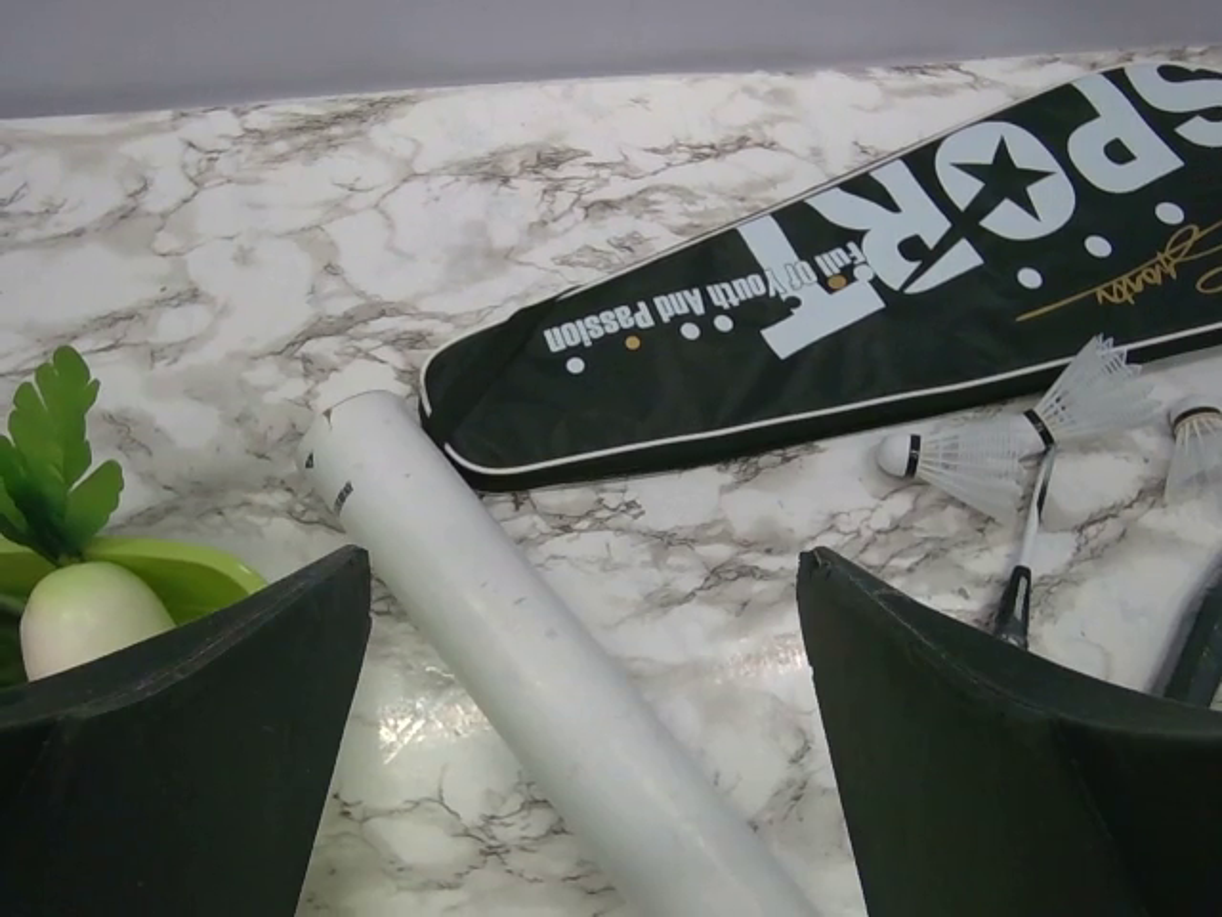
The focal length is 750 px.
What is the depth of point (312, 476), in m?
0.395
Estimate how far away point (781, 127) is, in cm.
57.3
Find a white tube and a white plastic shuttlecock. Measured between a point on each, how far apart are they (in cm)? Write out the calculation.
White tube: pixel (680, 858), depth ≈ 32.6 cm
White plastic shuttlecock: pixel (969, 463), depth ≈ 43.9 cm
Offset across the image ≈ 25.0 cm
Depth offset = 43.9 - 32.6 = 11.3 cm
Total distance = sqrt(offset across the image^2 + depth offset^2) = sqrt(25.0^2 + 11.3^2) = 27.4 cm
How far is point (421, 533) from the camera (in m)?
0.368
